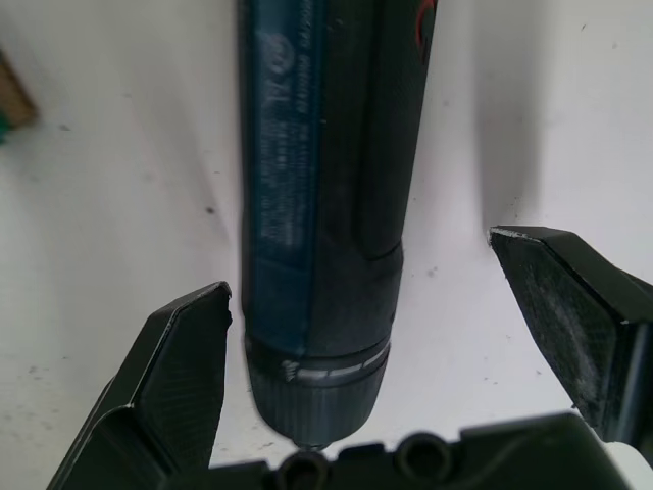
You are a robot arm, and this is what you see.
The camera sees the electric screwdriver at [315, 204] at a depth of 7.7 centimetres.
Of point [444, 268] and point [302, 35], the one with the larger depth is point [444, 268].
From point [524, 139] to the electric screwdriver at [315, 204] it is 6.1 centimetres.
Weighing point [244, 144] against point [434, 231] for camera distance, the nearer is point [244, 144].
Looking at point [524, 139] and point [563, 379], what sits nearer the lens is point [563, 379].
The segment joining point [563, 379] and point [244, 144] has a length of 7.8 centimetres.
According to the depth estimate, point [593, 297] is 6.5 centimetres from the camera.
